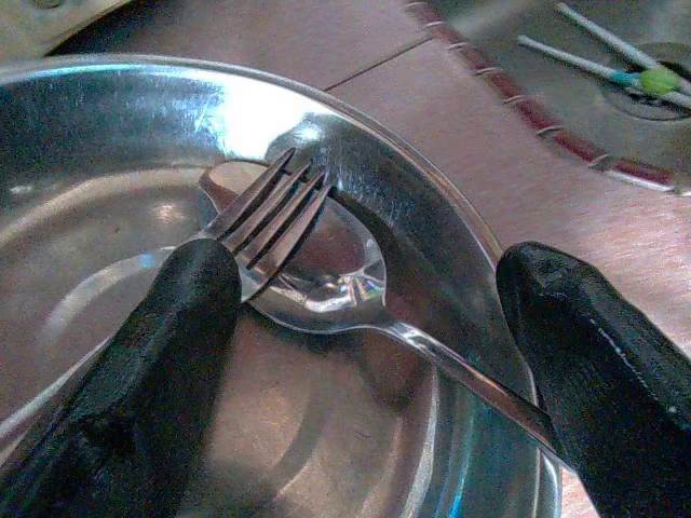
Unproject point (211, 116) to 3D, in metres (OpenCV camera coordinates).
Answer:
(-0.041, -0.042, 0.129)

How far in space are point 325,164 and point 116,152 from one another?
62mm

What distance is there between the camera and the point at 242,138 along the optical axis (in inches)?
5.25

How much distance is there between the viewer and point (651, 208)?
138 millimetres

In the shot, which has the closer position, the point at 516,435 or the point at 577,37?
the point at 516,435

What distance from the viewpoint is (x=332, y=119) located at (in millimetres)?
131

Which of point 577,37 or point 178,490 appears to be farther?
point 577,37

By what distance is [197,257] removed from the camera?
0.09m

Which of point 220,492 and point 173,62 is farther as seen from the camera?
point 173,62

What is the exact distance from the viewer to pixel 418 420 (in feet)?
0.34

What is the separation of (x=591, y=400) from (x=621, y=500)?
1.4 cm

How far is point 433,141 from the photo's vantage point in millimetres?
169

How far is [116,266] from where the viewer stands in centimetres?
12.0

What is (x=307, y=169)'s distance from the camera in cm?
13.1

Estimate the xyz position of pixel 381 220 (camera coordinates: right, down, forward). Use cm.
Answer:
(1.0, -1.1, 13.2)

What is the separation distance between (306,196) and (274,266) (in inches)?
1.03

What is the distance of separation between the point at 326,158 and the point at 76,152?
0.235 feet

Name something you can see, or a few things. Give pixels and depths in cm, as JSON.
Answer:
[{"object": "fork", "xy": [266, 215], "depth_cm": 11.8}]
